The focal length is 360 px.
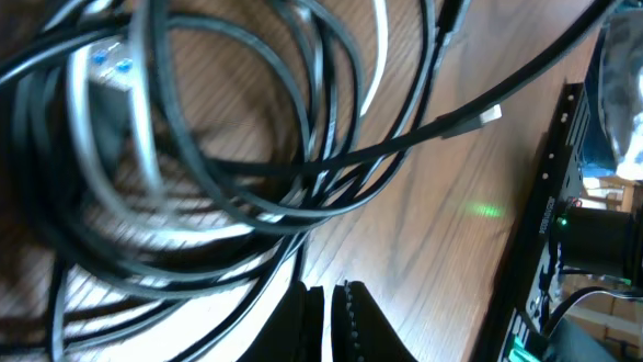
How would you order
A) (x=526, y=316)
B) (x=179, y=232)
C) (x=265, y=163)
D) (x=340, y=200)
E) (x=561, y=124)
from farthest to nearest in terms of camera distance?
(x=561, y=124) > (x=526, y=316) > (x=340, y=200) > (x=265, y=163) > (x=179, y=232)

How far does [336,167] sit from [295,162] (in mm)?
19

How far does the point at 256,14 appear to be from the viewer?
148 mm

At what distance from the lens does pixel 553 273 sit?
0.353m

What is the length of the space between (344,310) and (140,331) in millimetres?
88

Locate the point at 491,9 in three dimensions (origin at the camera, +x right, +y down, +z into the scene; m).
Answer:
(0.143, -0.144, 0.292)

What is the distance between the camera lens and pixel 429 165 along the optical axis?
24.6 centimetres

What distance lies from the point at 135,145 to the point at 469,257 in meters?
0.270

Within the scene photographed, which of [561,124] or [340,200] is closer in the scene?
[340,200]

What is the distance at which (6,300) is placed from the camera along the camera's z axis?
4.04 inches

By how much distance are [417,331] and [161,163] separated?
21.1 cm

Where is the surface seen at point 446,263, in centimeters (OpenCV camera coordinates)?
(9.6, 6.4, 27.3)

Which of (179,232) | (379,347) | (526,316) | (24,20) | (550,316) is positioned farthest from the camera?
(550,316)

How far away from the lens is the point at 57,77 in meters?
0.104

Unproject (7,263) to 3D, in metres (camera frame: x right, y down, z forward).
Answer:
(-0.089, 0.023, 0.102)

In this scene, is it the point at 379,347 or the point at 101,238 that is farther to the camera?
the point at 101,238

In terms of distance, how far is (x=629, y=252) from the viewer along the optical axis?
1.000 feet

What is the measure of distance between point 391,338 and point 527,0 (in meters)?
0.397

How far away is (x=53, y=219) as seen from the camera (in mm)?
107

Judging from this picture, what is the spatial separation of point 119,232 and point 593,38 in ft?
2.227

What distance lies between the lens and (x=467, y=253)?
295mm

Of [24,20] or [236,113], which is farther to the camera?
[236,113]

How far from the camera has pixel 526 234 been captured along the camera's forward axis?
14.16 inches
